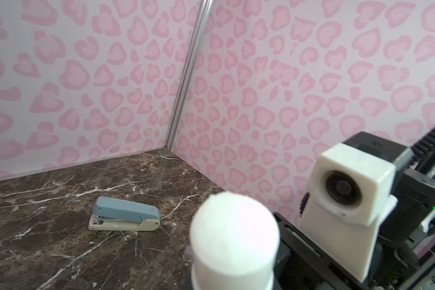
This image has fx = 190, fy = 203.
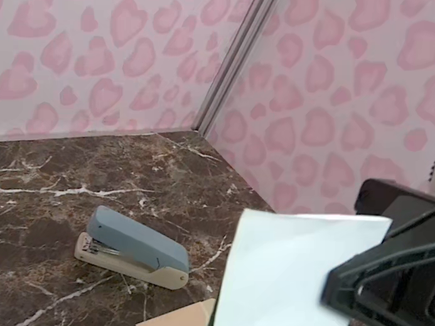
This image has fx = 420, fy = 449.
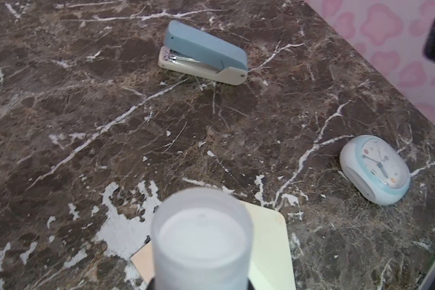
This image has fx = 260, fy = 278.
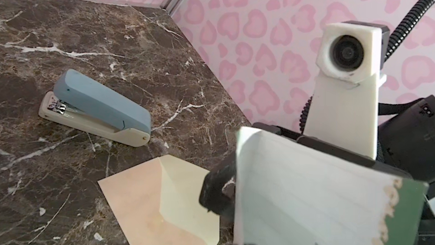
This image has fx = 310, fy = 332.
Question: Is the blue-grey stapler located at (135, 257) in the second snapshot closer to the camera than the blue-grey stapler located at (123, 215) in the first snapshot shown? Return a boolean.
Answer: False

